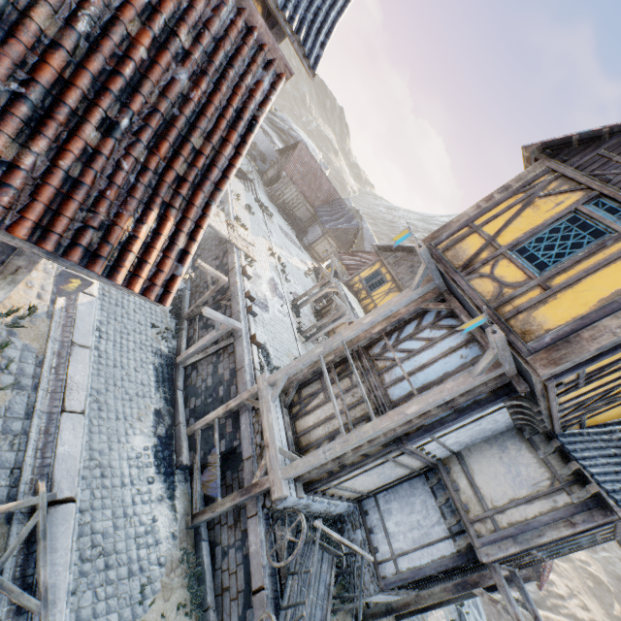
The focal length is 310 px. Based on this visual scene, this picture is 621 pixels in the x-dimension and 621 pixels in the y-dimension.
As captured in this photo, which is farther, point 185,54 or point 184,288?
point 184,288

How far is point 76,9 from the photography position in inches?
111

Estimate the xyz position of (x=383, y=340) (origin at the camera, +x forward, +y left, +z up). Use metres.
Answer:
(9.12, -2.15, -0.87)

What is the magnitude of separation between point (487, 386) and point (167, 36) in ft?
25.5

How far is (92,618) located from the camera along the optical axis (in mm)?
5953

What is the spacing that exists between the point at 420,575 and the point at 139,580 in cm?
691

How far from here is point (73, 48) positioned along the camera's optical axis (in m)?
2.85

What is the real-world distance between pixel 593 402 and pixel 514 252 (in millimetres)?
3494

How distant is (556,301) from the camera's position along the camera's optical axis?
530cm

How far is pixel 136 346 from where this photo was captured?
1180 centimetres

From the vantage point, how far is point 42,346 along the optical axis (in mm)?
5809

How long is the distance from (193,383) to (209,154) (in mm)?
9781

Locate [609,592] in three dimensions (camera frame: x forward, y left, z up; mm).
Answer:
(46500, -44829, -42213)

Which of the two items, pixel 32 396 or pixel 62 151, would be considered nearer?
pixel 62 151

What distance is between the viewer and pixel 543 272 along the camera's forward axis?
5664mm

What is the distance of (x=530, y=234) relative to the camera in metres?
6.13

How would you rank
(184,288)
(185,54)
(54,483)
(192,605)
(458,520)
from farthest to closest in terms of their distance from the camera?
1. (184,288)
2. (458,520)
3. (192,605)
4. (54,483)
5. (185,54)

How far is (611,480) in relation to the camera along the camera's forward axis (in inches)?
263

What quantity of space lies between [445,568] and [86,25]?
11.9m

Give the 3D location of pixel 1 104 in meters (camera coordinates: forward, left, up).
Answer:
(2.62, 2.60, 1.74)

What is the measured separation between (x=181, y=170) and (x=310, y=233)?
30.9m

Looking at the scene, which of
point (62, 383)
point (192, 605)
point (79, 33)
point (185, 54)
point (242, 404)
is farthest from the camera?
point (242, 404)

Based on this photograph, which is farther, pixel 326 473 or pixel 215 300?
pixel 215 300
